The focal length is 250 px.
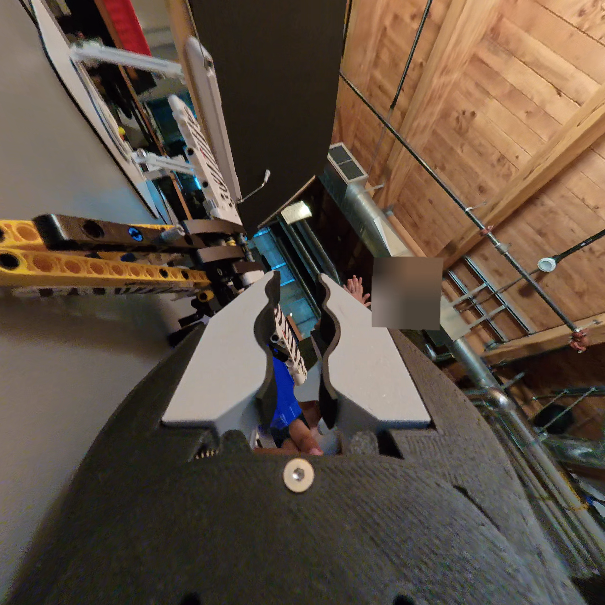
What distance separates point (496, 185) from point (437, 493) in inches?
129.89

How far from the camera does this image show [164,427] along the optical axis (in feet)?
0.205

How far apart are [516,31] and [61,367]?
10.721ft

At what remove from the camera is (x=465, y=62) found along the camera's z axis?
226.4 centimetres

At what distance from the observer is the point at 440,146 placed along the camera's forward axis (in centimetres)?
283.2

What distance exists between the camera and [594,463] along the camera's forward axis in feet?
6.364

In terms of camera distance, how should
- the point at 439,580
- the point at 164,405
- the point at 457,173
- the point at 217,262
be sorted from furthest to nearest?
1. the point at 457,173
2. the point at 217,262
3. the point at 164,405
4. the point at 439,580

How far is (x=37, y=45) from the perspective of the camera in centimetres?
22.8

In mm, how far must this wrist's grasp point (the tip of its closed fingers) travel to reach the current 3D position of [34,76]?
259

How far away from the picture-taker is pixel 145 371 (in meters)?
0.155

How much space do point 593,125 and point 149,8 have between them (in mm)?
5862

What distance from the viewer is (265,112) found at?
393 mm

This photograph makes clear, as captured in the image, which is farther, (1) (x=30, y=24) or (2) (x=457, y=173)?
(2) (x=457, y=173)

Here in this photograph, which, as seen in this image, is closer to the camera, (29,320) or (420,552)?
(420,552)

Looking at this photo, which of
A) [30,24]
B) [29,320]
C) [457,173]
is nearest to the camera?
[29,320]

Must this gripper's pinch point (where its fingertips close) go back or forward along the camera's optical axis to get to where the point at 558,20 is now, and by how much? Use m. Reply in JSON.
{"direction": "forward", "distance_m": 1.575}

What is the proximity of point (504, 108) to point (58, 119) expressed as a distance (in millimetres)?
3170

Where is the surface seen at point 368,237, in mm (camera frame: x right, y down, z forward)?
(857, -840, 3293)

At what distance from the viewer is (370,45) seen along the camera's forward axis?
2984mm

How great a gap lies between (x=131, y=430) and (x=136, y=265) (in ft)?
0.237

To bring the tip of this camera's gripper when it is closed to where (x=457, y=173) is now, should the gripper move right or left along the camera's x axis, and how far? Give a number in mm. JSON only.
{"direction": "right", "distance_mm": 1699}

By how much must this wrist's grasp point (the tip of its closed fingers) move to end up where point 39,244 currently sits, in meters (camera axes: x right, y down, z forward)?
(-0.077, -0.003, -0.078)

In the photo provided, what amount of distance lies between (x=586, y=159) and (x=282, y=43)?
8.880ft

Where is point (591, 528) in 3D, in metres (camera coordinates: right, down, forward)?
(2.234, 1.744, 1.961)

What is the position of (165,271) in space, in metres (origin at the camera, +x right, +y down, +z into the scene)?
(-0.067, -0.015, 0.124)

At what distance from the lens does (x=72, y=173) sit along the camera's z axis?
0.179 m

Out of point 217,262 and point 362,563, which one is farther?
point 217,262
